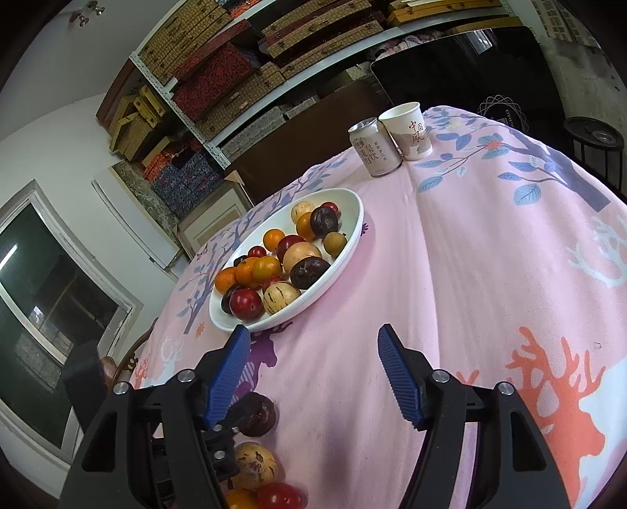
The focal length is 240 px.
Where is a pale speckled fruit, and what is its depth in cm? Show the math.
Position in the image: (279, 294)
Edges: (264, 306), (292, 285)
Size in pixels = sqrt((292 - 264)**2 + (306 - 285)**2) = 35 px
Real size ~ 3.5 cm
Distance from the camera = focal length * real size / size in pixels = 240 * 3.5 / 35 = 24.0 cm
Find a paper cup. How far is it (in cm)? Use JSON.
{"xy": [403, 121], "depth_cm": 29.0}
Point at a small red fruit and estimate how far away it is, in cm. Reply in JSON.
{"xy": [247, 306], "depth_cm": 26.8}
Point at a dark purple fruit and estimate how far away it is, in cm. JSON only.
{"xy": [323, 221], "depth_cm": 29.8}
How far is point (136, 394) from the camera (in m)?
0.063
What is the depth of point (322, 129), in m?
1.009
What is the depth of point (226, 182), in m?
1.202
